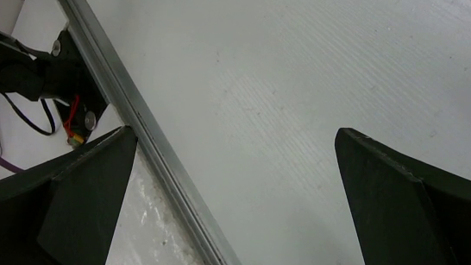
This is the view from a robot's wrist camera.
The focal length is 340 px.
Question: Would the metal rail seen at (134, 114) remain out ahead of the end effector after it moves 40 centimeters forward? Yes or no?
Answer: No.

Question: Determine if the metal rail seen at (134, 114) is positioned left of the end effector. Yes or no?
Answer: Yes.

